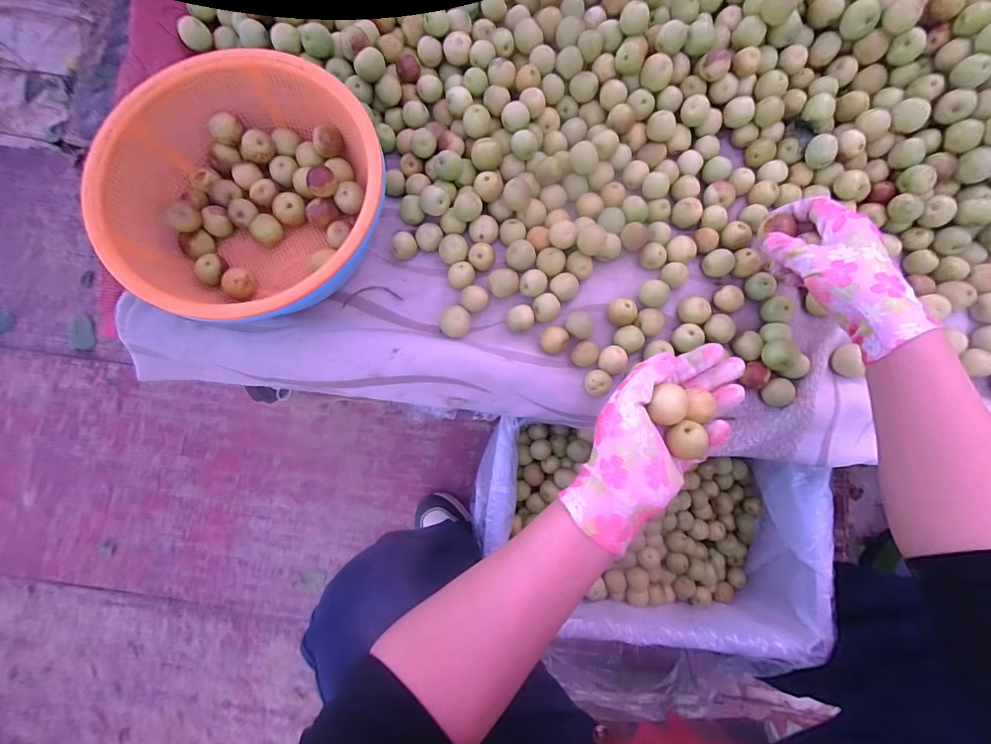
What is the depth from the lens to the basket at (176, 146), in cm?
44.2
